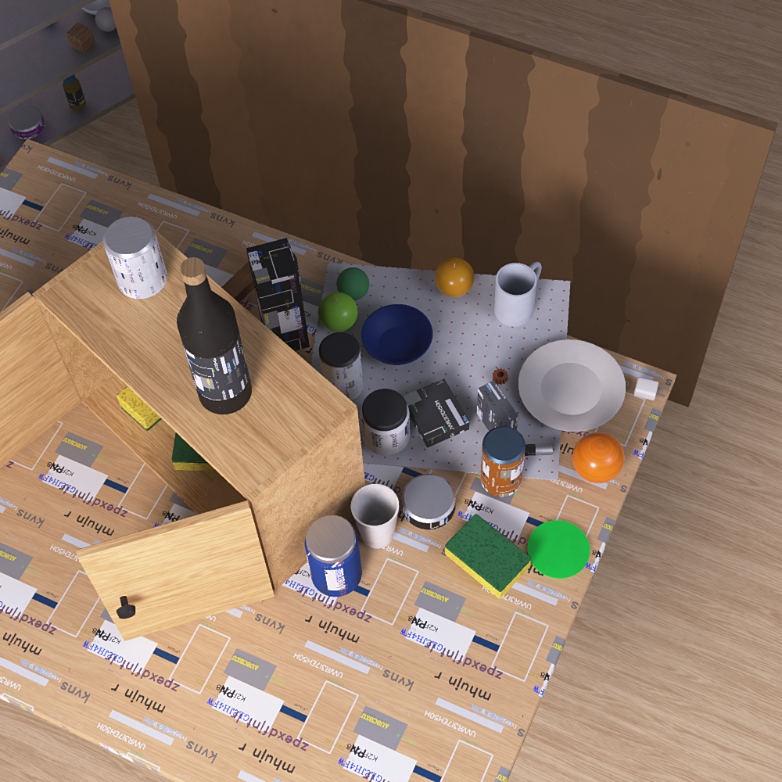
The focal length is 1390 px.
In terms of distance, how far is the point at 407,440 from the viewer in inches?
88.85

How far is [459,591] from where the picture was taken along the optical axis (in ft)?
7.020

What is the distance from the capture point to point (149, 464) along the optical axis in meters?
2.255

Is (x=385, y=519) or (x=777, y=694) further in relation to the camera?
(x=777, y=694)

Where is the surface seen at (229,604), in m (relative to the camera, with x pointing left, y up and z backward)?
(0.245, -0.323, -2.114)

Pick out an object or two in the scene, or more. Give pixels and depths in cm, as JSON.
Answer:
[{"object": "jar", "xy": [385, 421], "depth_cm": 218.3}]

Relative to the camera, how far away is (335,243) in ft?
10.206

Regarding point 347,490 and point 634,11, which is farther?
point 634,11

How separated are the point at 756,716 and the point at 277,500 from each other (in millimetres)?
1237

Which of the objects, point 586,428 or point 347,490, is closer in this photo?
point 347,490

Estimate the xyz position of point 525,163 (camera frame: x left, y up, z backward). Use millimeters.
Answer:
(-249, 423, -2589)

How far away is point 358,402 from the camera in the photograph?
90.99 inches

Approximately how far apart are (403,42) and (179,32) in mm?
514

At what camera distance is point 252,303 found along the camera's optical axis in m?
2.419

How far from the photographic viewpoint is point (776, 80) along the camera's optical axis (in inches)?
137.49

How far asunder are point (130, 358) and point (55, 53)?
1.620 meters

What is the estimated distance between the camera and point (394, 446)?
223.3 centimetres

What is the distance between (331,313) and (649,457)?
37.44 inches
